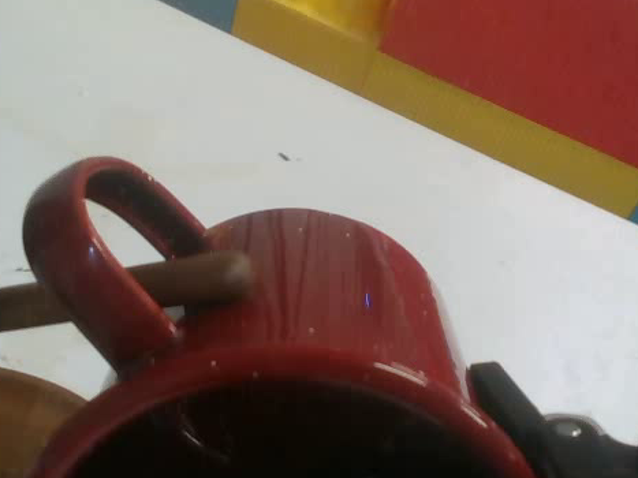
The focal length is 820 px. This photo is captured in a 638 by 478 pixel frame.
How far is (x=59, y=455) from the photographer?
0.125m

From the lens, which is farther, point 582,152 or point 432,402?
point 582,152

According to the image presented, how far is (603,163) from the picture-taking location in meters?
0.794

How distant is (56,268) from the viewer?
0.127 meters

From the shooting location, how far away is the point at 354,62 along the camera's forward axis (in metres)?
0.823

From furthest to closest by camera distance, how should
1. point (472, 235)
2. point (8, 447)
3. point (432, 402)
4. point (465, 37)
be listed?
point (465, 37) > point (472, 235) > point (8, 447) > point (432, 402)

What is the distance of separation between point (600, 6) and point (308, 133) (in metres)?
0.343

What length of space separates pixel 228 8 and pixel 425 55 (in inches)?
8.00

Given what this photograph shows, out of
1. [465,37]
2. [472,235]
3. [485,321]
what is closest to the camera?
[485,321]

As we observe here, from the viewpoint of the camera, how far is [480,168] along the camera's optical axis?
0.540 meters

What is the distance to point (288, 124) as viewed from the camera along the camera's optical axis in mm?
514

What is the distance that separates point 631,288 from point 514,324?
98mm

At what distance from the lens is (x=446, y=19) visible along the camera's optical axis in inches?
30.04

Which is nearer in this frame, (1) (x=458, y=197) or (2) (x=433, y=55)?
(1) (x=458, y=197)

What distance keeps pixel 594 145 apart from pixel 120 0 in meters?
0.458

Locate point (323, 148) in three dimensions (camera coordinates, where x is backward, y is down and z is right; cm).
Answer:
(-50.6, -5.6, 0.3)

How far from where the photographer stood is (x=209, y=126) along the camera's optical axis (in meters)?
0.490

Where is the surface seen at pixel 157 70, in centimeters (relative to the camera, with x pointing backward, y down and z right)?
(-51.6, -10.4, -9.9)

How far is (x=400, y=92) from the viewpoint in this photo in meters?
0.822

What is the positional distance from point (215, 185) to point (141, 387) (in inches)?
13.25

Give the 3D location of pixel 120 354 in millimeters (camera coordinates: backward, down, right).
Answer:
(-129, 18, -31)

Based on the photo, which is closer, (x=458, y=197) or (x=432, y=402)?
(x=432, y=402)
